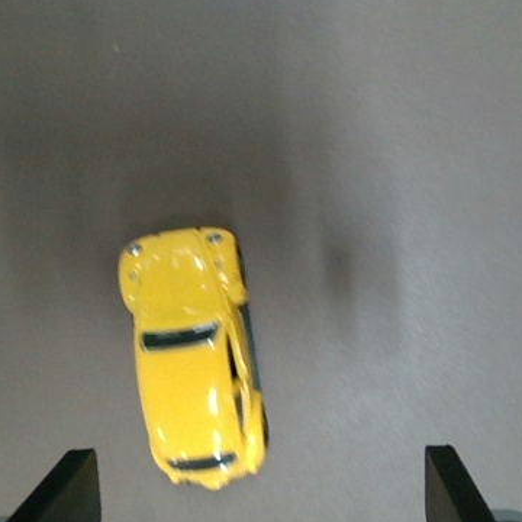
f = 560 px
1. Is the car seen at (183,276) leftwards compared to the claw? Write 1 for yes and 0 for no.
1
2. Robot, how far forward along the gripper's pointing direction is the car from your fingertips?
4.2 cm
